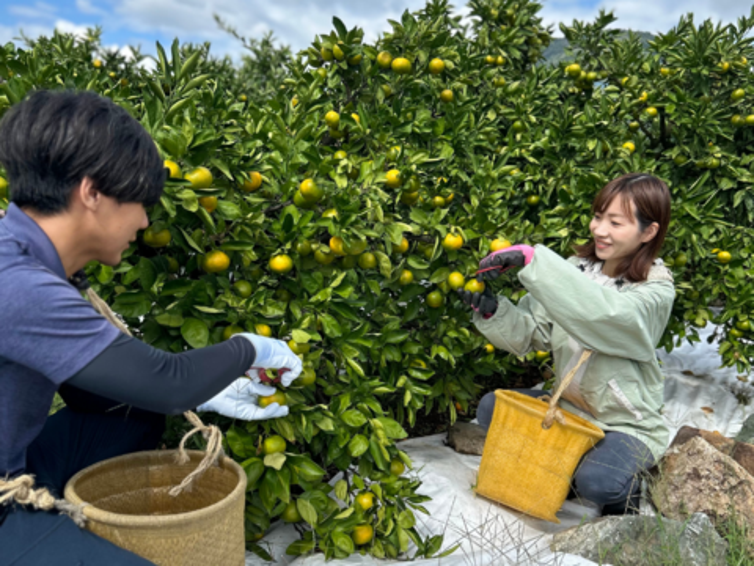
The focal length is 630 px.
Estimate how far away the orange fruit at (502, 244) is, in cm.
224.0
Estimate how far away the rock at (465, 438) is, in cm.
293.6
